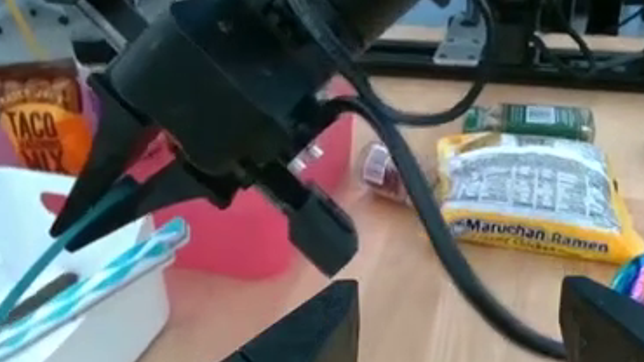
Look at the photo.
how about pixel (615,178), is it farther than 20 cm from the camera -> Yep
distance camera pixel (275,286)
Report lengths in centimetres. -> Approx. 37.7 cm
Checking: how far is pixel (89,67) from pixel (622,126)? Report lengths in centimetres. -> Approx. 47.9 cm
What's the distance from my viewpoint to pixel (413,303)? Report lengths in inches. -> Approx. 13.7 in
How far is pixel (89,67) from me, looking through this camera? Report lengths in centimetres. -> Approx. 49.9 cm
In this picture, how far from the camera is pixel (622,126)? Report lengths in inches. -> Approx. 20.0 in
